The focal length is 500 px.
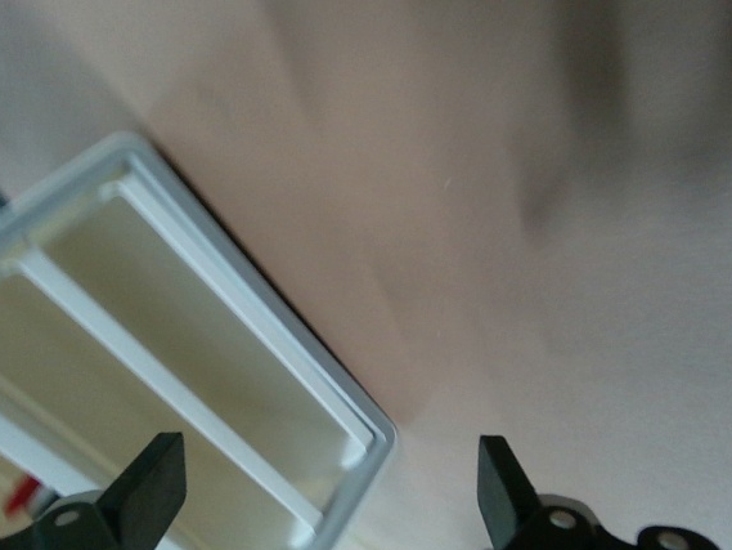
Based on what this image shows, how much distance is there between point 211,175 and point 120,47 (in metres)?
0.076

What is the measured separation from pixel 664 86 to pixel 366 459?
12.66 inches

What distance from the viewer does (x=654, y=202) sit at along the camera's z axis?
0.140 metres

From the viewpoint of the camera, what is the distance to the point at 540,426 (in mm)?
260

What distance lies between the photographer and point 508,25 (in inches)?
5.10

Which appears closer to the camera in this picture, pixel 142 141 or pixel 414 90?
pixel 414 90

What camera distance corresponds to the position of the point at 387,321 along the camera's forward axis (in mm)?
276

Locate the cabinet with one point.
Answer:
(192, 384)

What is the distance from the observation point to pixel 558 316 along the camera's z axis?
194mm

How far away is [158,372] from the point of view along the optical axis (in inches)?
10.99

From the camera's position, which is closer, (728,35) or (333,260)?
(728,35)

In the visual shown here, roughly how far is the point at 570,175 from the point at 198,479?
0.390 metres

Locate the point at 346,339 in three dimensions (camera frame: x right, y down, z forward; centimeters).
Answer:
(-1.3, 4.2, 32.4)

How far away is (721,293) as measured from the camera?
0.147 metres

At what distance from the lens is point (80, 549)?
0.096 metres

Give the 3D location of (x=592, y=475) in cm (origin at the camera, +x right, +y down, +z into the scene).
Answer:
(12.0, 10.6, 26.3)

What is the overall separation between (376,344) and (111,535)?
0.697 feet

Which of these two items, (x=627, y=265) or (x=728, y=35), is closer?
(x=728, y=35)
